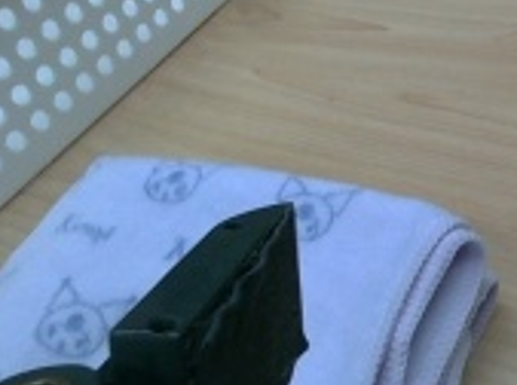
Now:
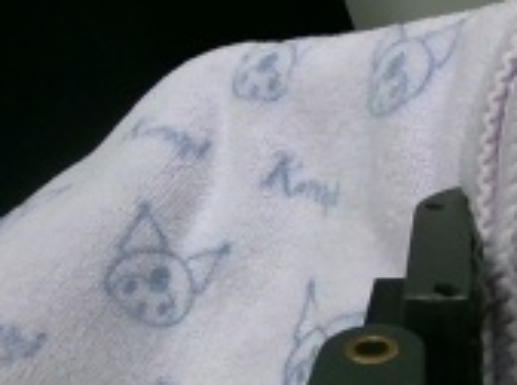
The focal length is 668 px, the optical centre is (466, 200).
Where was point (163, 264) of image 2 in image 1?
moved
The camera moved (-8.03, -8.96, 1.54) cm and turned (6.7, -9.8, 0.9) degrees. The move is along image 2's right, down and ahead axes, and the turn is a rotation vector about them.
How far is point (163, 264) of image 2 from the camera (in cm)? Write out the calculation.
Match in image 1: it moved, so can't triangulate
Estimated depth: about 14.5 cm
